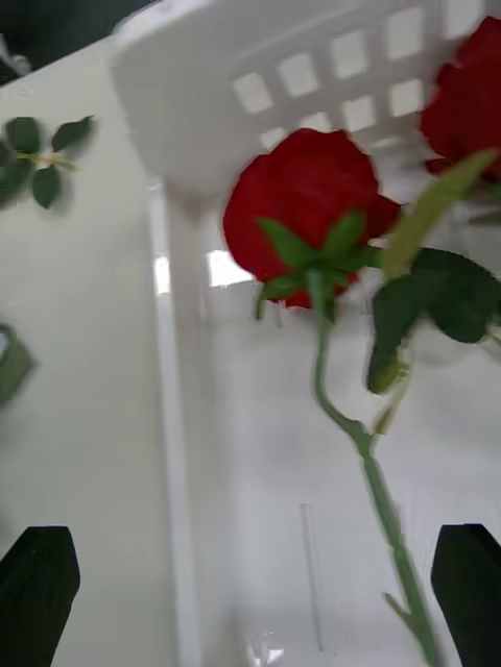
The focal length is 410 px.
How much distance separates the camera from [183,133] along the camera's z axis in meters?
0.24

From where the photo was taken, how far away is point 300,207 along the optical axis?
0.18m

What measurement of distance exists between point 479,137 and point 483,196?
0.140ft

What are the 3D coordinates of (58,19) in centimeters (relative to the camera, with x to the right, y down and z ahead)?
(-71.5, -121.5, 155.9)

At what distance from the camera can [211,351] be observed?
272 millimetres

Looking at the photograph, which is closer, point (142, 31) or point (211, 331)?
point (142, 31)

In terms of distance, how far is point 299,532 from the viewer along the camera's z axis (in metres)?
0.23

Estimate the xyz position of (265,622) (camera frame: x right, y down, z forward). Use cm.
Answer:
(1.2, 16.5, 23.3)

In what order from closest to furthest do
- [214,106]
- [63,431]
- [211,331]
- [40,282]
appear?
[214,106] < [211,331] < [63,431] < [40,282]

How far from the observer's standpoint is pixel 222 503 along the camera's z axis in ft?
0.83

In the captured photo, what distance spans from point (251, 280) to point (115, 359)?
0.387 ft

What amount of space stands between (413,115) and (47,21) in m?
1.94

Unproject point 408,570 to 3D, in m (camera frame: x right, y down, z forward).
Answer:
(0.054, 0.078, 0.134)

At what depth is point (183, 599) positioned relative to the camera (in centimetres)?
21.4

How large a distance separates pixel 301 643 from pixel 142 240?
28.0 centimetres

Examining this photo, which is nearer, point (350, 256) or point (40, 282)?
point (350, 256)

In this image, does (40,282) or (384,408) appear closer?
(384,408)

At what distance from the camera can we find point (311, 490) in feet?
0.77

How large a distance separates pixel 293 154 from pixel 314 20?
0.06m

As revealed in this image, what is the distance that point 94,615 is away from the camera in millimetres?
275

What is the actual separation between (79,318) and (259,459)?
17.9cm

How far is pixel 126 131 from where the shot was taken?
335 mm

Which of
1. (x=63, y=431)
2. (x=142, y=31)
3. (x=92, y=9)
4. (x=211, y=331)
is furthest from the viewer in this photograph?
(x=92, y=9)
